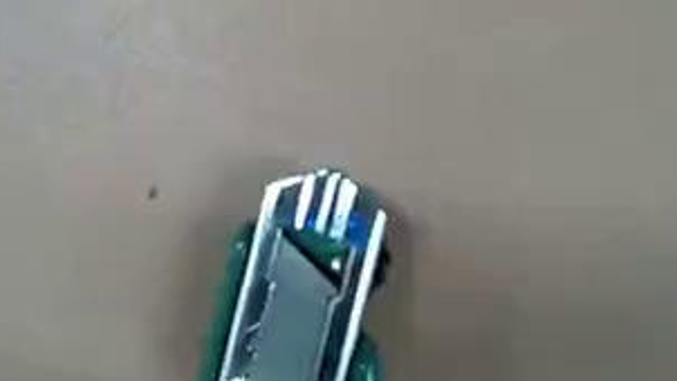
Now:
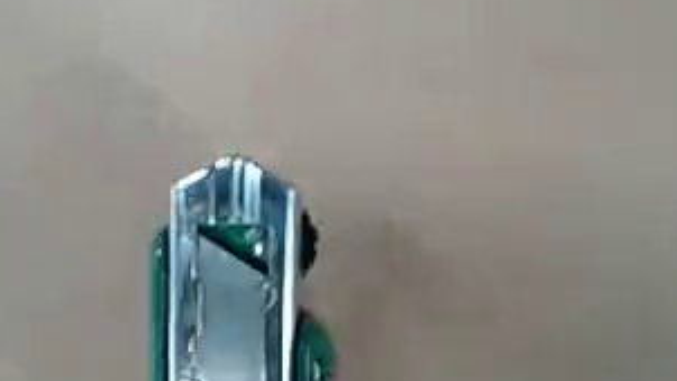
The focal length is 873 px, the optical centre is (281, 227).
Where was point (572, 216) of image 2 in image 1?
out of view
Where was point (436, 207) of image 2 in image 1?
[538, 89]
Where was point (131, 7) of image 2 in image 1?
out of view
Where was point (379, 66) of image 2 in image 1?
out of view
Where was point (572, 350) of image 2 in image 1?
out of view
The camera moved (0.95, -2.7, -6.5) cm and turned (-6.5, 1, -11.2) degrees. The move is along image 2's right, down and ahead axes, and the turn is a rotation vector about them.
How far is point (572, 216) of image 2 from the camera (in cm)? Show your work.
In image 1: out of view, so can't triangulate
Estimated depth ≈ 21.0 cm
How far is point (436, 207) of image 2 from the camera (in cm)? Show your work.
In image 1: (538, 89)
Lens distortion: small
Without the rotation = (538, 89) rotated by (6.5, -1, 11.2) degrees = (559, 39)
Shift in y = 39 - 207 = -168 px
Pixels from centre = 39 - 227 = -188 px
Depth = (focal length · move down - pixels from centre · move ahead) / shift = (873 · (-2.7) - (-188) · (-6.5)) / (-168) = (-2357.1 - 1222) / (-168) = -3579.1 / (-168) = 21.3 cm
